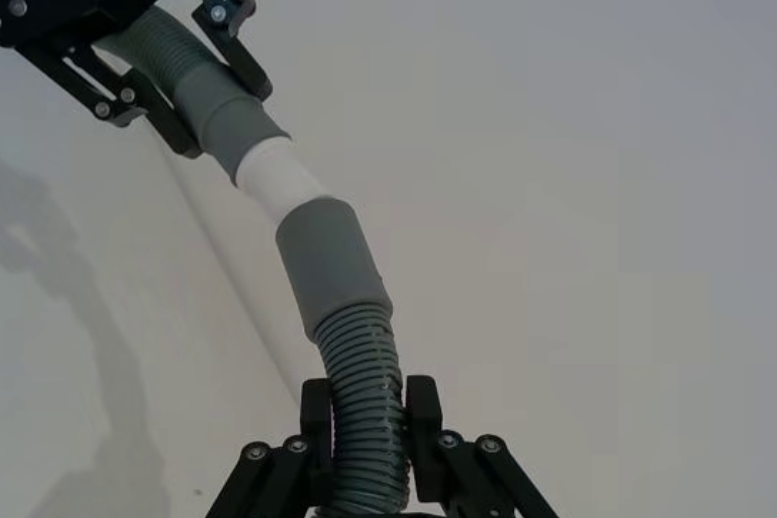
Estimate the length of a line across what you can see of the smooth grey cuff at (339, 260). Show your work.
Actual span ≈ 2.8 cm
Edges: (288, 278), (369, 250)
Span in the image = √((369 - 288)² + (278 - 250)²) = 86 px
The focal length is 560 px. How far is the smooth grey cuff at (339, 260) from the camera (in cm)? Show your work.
Depth = focal length · actual span / span in the image = 560 · 2.8 / 86 = 18.2 cm
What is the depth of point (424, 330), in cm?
48.4
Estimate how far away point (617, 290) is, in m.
0.432
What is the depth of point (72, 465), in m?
0.280
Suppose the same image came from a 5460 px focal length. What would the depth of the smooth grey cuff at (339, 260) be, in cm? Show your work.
Depth = focal length · actual span / span in the image = 5460 · 2.8 / 86 = 177.8 cm
